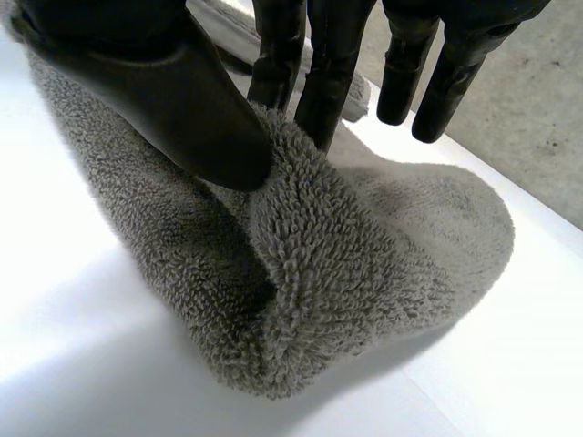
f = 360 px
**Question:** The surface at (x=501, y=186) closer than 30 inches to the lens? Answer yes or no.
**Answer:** yes

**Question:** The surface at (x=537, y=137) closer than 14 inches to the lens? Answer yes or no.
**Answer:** no

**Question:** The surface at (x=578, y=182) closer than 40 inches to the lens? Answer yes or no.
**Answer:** yes

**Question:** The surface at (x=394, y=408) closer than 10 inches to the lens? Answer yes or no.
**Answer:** yes

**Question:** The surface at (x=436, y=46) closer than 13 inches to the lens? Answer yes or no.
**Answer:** no

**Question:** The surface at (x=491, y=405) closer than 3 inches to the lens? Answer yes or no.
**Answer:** no

